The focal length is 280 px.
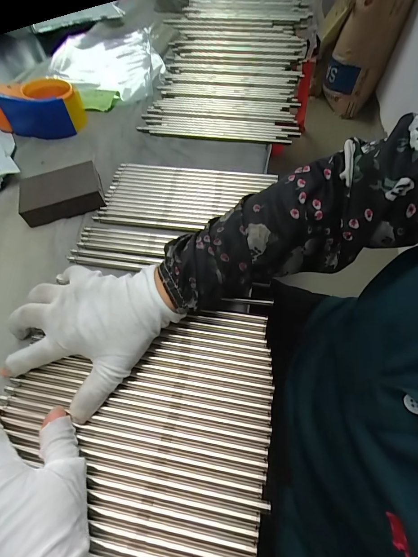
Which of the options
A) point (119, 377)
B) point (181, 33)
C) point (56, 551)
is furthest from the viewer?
point (181, 33)

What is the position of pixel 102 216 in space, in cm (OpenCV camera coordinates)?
(-13.8, -8.0, 35.6)

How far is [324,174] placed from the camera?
21.9cm

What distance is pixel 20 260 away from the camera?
0.322 m

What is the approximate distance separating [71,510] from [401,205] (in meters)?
0.289

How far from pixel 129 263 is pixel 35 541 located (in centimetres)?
22.8

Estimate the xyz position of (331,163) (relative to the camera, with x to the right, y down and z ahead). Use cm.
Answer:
(9.6, -9.0, 21.7)

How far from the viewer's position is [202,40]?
2.015 feet

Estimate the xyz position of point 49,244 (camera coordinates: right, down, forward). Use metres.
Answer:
(-0.195, -0.042, 0.337)

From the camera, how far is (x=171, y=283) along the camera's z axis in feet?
0.737

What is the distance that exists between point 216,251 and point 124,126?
378mm

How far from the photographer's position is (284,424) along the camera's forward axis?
0.347m

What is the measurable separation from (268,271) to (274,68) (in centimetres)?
50.9

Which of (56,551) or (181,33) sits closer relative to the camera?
(56,551)

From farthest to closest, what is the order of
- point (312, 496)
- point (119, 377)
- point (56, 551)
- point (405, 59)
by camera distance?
point (405, 59) → point (312, 496) → point (119, 377) → point (56, 551)

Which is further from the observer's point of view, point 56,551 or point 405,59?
point 405,59

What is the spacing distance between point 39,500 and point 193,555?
0.105m

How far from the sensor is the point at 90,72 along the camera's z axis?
67.8 centimetres

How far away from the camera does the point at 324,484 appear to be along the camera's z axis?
23.6cm

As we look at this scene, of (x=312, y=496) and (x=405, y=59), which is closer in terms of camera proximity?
(x=312, y=496)

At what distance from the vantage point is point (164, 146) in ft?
1.442

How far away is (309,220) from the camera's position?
21.8cm

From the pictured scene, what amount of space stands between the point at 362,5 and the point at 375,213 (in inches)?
95.15
